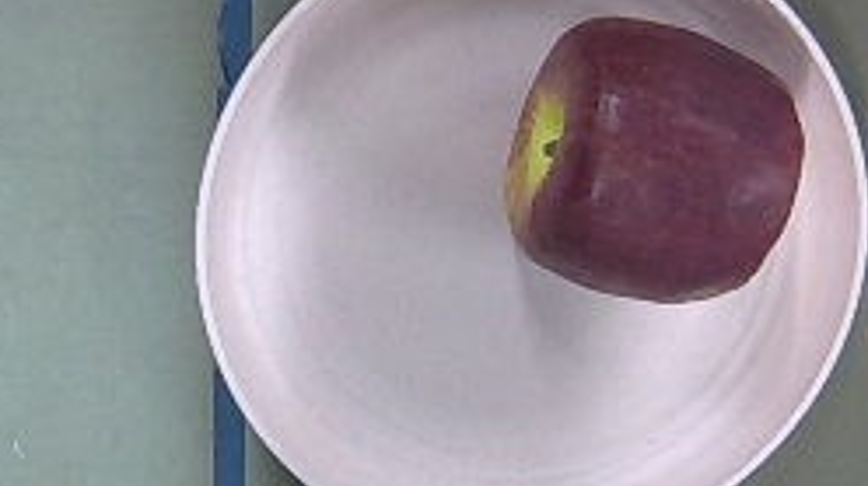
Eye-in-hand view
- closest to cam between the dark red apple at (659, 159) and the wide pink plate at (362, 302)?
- The dark red apple, by the look of it.
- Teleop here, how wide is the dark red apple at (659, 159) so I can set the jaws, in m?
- roughly 0.080 meters
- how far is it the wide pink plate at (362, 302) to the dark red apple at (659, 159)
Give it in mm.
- Somewhere around 117 millimeters.
